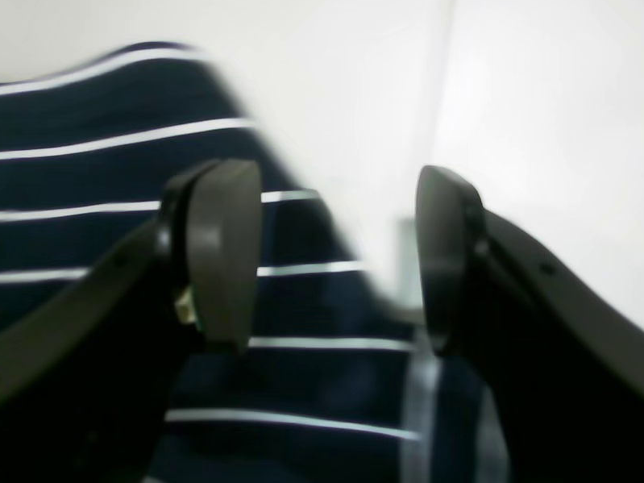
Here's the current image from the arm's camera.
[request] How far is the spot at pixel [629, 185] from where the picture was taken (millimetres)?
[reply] 136
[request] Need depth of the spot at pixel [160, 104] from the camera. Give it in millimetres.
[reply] 173
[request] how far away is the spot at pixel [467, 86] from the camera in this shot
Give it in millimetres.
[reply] 143
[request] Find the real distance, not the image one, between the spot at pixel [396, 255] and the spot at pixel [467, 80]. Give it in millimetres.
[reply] 64
